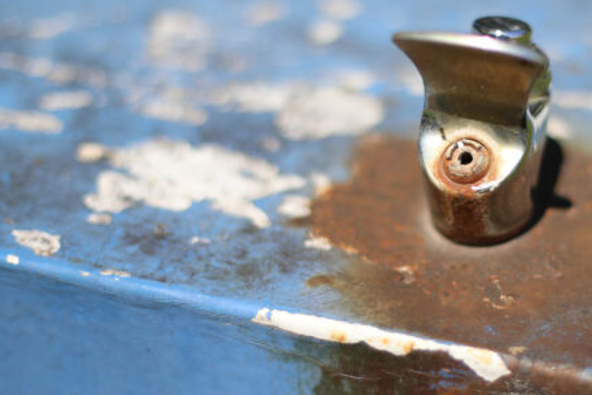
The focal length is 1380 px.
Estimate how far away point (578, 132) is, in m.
0.474
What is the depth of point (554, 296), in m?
0.394
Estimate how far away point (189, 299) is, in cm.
38.6
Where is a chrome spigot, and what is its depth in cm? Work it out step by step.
Position in the image: (481, 126)
Edge pixels: (478, 19), (484, 242)
Size in pixels = √((484 − 478)² + (242 − 19)²) = 223 px
Real size ≈ 6.3 cm
Depth = focal length × real size ÷ size in pixels = 1380 × 6.3 ÷ 223 = 39.0 cm
